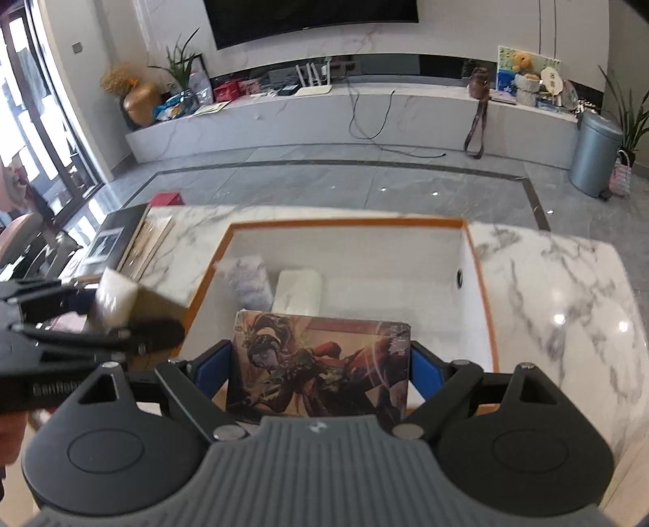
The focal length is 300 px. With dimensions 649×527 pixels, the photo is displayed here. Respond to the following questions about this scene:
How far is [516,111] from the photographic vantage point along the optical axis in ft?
3.703

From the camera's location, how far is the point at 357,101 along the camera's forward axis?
4.534ft

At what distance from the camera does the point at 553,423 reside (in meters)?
0.050

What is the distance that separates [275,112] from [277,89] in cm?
22.9

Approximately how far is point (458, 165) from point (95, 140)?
8.605 ft

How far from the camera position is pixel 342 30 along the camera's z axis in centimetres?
127.4

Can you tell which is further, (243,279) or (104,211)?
(104,211)

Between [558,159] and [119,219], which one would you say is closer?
[119,219]

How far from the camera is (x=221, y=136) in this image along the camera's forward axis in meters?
1.767

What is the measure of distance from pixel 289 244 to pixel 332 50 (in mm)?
1586

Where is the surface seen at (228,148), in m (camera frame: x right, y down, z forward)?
(-0.600, -0.826, 1.825)

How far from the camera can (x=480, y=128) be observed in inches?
50.12

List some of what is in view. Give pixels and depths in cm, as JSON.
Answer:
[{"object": "illustrated box", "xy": [321, 365], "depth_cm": 12.1}]

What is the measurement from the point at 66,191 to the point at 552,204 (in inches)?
130.18

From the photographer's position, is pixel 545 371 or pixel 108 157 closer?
pixel 545 371

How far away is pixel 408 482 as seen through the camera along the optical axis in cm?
4.2

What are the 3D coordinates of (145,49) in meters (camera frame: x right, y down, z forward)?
(-1.293, -1.661, 1.509)

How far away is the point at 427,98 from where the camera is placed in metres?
1.258
